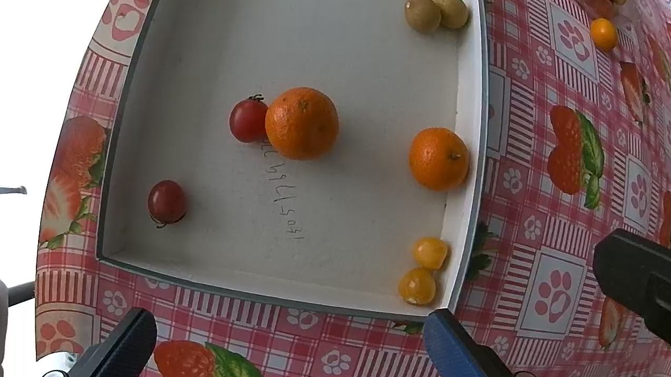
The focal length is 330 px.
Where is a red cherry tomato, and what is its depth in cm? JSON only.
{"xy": [247, 121], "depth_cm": 17.7}
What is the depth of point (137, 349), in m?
0.091
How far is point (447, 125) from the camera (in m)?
0.198
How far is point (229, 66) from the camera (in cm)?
19.5
